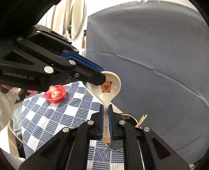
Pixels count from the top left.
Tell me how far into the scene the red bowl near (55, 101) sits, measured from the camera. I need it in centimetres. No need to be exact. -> Maybe 45 cm.
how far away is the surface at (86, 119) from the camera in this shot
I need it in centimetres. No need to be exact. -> The depth is 41 cm.
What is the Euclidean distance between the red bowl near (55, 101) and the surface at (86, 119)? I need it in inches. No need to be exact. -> Looks like 9 in.
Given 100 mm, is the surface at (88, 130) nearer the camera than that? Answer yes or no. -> Yes.
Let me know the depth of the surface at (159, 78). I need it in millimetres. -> Somewhere near 240 mm.
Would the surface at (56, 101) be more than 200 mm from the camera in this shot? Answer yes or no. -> Yes.
